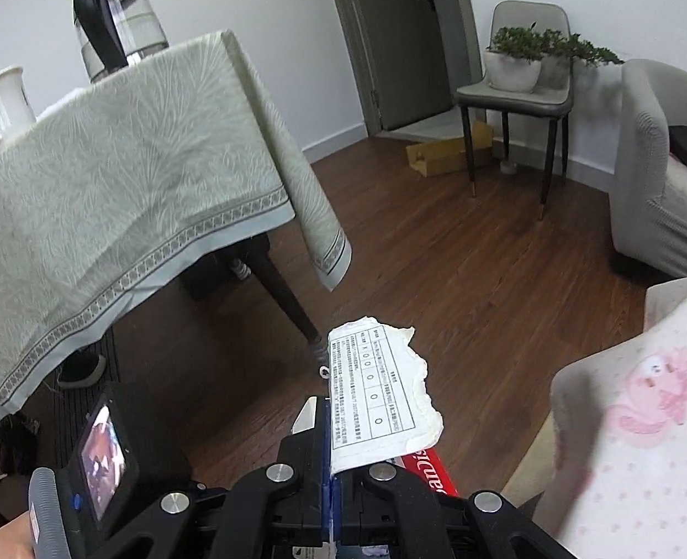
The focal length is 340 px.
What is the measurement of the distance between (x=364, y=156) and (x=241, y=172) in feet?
5.198

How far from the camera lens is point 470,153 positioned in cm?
118.7

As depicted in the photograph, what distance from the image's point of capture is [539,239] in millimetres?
998

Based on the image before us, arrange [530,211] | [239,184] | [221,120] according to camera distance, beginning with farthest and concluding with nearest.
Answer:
[530,211] > [239,184] > [221,120]

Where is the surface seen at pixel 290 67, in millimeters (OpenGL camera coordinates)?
(-277, 1196, -1619)

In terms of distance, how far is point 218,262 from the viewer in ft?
3.647

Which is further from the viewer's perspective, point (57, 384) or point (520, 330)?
point (57, 384)

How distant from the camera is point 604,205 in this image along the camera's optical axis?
107.6cm

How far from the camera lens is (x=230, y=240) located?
0.444 m

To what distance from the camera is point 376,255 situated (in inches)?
43.21

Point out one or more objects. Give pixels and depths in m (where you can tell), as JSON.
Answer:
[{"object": "pale green cloth", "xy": [83, 193], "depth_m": 0.297}, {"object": "table", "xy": [156, 146], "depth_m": 0.339}, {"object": "pink-patterned white fabric", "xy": [662, 442]}, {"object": "red printed strip", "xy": [428, 469]}]

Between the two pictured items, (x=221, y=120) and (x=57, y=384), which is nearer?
(x=221, y=120)

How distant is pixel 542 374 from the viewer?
0.643m

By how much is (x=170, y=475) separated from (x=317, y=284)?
0.943 metres

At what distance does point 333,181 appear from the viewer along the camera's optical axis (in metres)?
1.655

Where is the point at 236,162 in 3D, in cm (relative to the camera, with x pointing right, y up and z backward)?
(-13.3, 15.1, -39.6)

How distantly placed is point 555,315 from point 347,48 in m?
1.916

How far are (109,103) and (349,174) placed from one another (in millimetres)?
1474
